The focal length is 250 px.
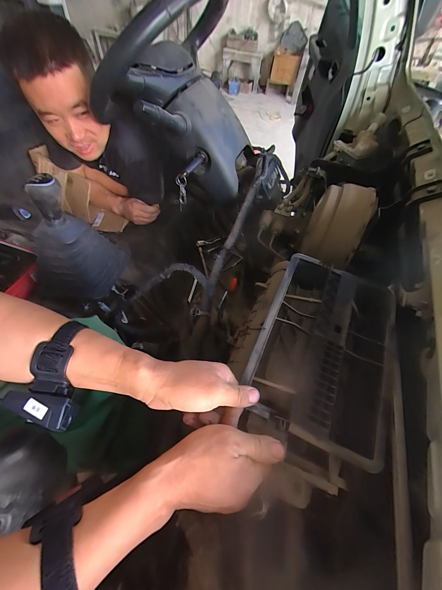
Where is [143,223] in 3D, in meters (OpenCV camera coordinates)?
(-0.274, -0.253, 0.876)

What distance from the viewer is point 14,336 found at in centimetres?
26.7

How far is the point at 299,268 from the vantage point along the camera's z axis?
429 millimetres

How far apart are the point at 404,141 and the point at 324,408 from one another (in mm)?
680

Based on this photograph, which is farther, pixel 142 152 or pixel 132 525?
pixel 142 152

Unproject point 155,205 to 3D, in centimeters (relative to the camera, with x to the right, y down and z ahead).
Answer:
(-22.7, -31.0, 85.4)

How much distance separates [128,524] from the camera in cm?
20.4

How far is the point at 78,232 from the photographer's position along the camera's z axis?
49.3 centimetres

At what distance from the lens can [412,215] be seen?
0.445 metres

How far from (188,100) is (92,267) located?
40.5 centimetres

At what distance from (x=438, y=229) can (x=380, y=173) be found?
0.962 ft

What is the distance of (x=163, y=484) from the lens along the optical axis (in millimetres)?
224

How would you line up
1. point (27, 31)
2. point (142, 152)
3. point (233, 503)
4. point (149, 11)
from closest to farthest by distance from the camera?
point (233, 503), point (149, 11), point (27, 31), point (142, 152)

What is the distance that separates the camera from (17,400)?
0.859ft

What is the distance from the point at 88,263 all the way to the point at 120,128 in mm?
407

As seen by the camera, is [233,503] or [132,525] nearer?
[132,525]

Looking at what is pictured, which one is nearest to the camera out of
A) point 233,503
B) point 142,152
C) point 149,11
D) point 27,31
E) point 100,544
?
point 100,544

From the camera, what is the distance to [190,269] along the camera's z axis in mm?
458

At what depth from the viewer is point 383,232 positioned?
0.495 metres

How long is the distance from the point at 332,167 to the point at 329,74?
2.072 feet

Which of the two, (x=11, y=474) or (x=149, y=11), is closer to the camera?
(x=149, y=11)

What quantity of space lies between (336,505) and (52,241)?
0.647m

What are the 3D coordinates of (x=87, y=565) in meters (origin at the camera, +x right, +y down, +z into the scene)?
(-0.101, 0.205, 0.187)
